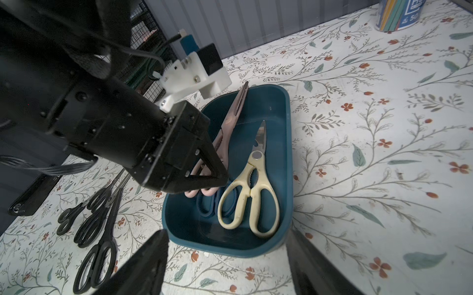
How far forward until the jaws are level with the black-handled scissors seen at (89, 229)?
A: 264 mm
B: 167 mm
C: 106 mm
D: 416 mm
Answer: B
Identify whether the black-handled scissors seen at (89, 229) is left or right of the gripper in the image.
A: left
B: right
Answer: A
Would a 50 mm advance of the TCP along its approach vector fall short of the blue-handled scissors seen at (225, 214)?
A: Yes
B: No
Answer: A
Would the tool's pointing direction hit within 50 mm of the blue-handled scissors seen at (225, 214)?
A: Yes
B: No
Answer: B
